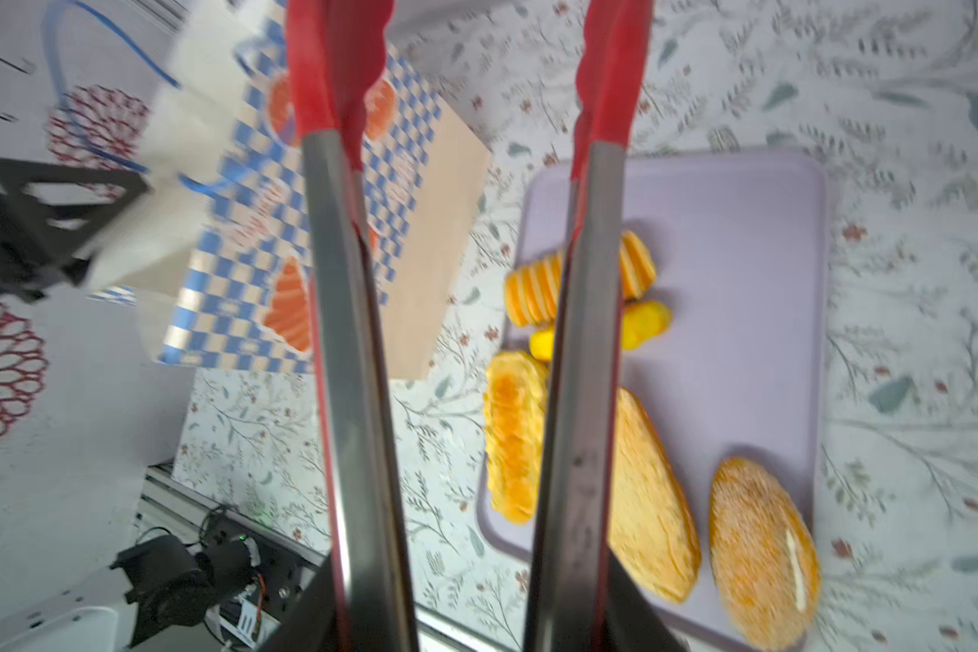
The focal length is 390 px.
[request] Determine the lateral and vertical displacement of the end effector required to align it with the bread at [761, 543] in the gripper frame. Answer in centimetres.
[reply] right: 19.6, down: 17.0
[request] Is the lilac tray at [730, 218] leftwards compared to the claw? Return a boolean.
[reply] false
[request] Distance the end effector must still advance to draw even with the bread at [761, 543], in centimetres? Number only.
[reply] 9.9
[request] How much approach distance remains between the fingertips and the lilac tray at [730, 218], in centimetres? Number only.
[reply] 28.2
